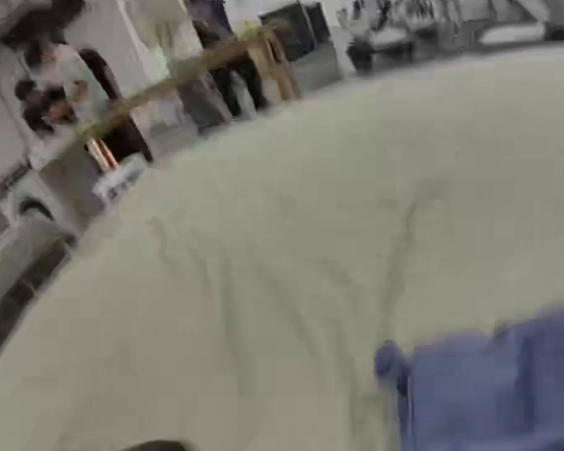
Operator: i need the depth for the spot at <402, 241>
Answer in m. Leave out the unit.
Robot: 0.322
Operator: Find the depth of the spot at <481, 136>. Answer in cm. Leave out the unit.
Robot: 43.3
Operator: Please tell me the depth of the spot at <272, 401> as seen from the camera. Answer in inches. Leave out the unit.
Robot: 9.6
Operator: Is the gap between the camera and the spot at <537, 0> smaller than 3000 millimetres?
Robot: Yes
